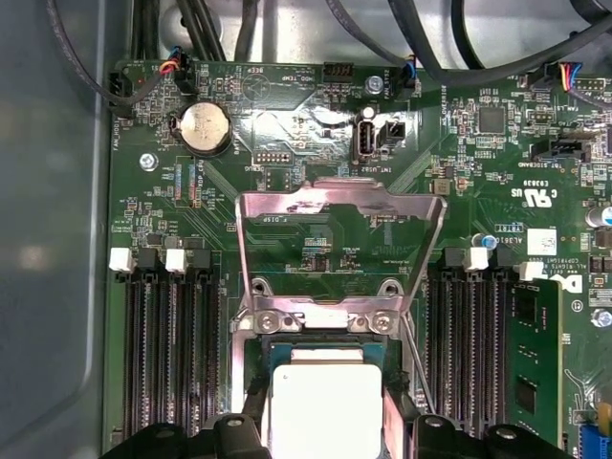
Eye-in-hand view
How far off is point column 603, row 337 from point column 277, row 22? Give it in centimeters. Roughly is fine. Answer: 20 cm
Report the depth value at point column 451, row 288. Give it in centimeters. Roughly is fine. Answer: 16 cm
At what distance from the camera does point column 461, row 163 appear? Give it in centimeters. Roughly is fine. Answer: 16 cm
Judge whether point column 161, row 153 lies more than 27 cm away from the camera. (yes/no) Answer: no
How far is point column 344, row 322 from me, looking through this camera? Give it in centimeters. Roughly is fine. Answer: 15 cm
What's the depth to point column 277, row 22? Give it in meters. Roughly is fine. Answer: 0.18 m
